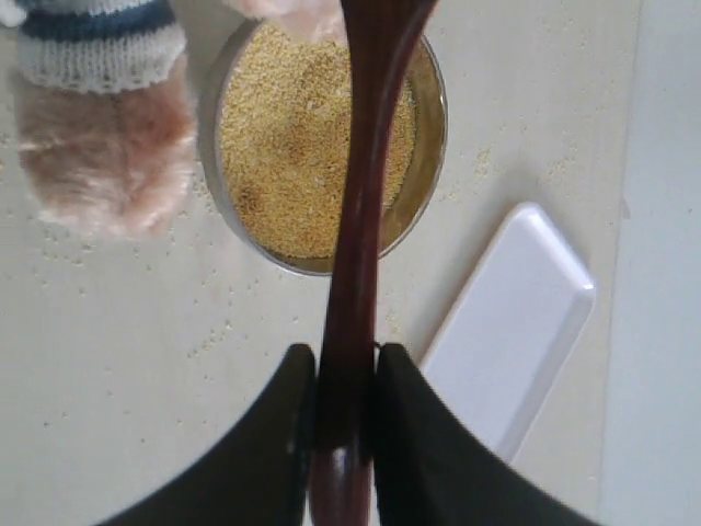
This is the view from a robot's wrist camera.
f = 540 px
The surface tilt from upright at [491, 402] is 89°.
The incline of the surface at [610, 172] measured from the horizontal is 0°.
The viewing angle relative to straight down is 41°.
